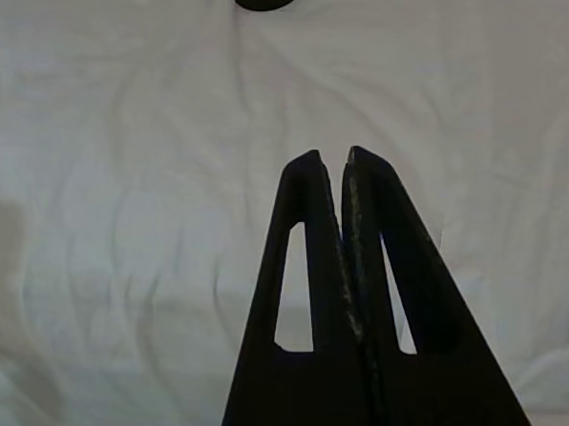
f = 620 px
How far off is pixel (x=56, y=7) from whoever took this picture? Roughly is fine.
About 48 centimeters
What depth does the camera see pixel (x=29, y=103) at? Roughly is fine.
About 40 centimeters
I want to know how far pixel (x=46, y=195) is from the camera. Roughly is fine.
About 36 centimeters
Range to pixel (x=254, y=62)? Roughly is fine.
About 42 centimeters
